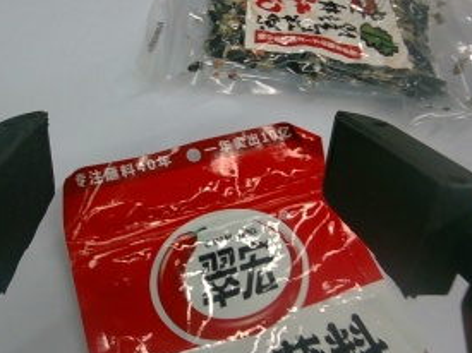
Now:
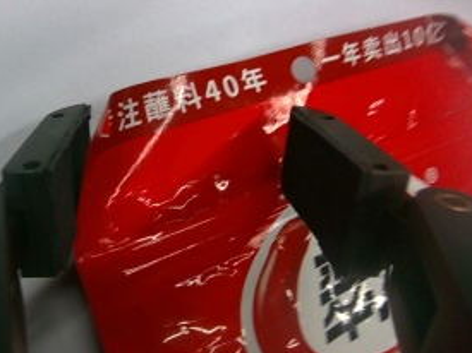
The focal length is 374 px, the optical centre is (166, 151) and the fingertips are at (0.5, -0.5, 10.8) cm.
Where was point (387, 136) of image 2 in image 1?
[252, 192]
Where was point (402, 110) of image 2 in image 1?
[263, 177]
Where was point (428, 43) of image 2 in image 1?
[280, 138]
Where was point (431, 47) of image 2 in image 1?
[283, 140]
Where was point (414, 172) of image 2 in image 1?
[271, 214]
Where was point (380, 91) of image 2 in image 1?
[246, 166]
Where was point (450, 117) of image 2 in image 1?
[296, 182]
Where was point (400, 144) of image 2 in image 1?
[262, 197]
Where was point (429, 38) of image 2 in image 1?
[281, 136]
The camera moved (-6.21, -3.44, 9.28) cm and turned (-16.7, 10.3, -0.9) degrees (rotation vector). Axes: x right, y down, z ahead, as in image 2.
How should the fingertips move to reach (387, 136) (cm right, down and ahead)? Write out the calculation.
Same point in image 1: (252, 192)
Lens distortion: small
With the camera's turn undone = (252, 192) rotated by (16.7, -10.3, 0.9) degrees = (184, 83)
Shift in x = 184 - 387 = -203 px
Pixels from centre = 184 - 166 = 18 px
Depth = (focal length * move right - pixels from centre * move ahead) / shift = (374 * (-6.21) - 18 * 9.28) / (-203) = (-2322.54 - 167.04) / (-203) = -2489.58 / (-203) = 12.3 cm
Right of the camera = (x - centre x) * depth / focal length = (387 - 166) * 12.3 / 374 = 7.3 cm
Down from the camera = (y - centre y) * depth / focal length = (136 - 151) * 12.3 / 374 = -0.5 cm
From the fingertips = (right, down, depth) - fingertips = (7.3, -0.5, 12.3) - (0.5, -0.5, 10.8) = (6.8, 0.0, 1.5) cm
Would closing now pinch that exact spot? no
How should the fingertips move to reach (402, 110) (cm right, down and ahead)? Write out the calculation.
Same point in image 1: (263, 177)
Lens distortion: small
With the camera's turn undone = (263, 177) rotated by (16.7, -10.3, 0.9) degrees = (195, 68)
Shift in x = 195 - 402 = -207 px
Pixels from centre = 195 - 166 = 29 px
Depth = (focal length * move right - pixels from centre * move ahead) / shift = (374 * (-6.21) - 29 * 9.28) / (-207) = (-2322.54 - 269.12) / (-207) = -2591.66 / (-207) = 12.5 cm
Right of the camera = (x - centre x) * depth / focal length = (402 - 166) * 12.5 / 374 = 7.9 cm
Down from the camera = (y - centre y) * depth / focal length = (110 - 151) * 12.5 / 374 = -1.4 cm
From the fingertips = (right, down, depth) - fingertips = (7.9, -1.4, 12.5) - (0.5, -0.5, 10.8) = (7.4, -0.9, 1.7) cm
Would closing now pinch that exact spot? no
